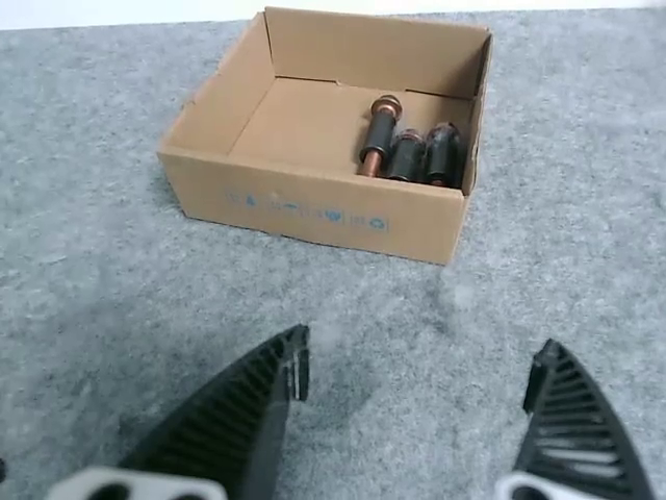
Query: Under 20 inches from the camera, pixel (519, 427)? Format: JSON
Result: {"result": true}
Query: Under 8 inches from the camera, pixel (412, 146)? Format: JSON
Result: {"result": false}
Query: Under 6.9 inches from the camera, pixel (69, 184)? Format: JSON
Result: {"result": false}
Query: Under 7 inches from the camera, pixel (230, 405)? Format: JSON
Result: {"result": true}
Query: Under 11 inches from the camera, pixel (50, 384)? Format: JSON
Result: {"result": true}
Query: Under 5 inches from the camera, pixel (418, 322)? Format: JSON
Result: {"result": false}
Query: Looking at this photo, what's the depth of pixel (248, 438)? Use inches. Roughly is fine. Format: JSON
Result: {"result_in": 3}
